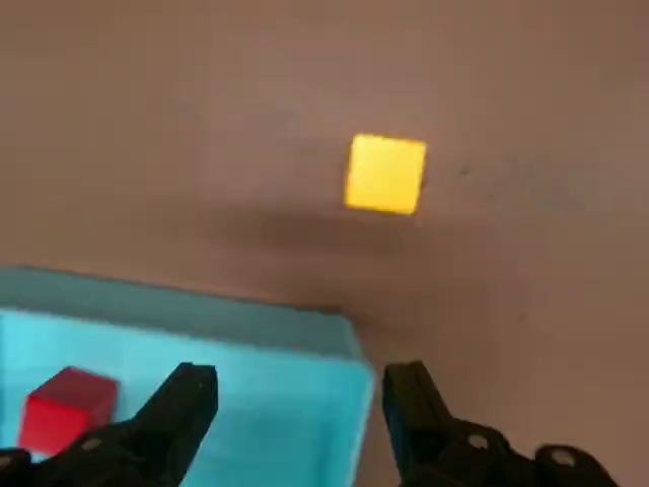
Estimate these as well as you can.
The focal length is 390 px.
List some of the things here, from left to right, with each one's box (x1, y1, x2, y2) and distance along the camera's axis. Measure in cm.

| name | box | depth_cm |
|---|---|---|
| light blue bin | [0, 268, 374, 487] | 34.9 |
| red cube | [18, 367, 118, 455] | 31.1 |
| yellow cube | [345, 134, 427, 214] | 26.7 |

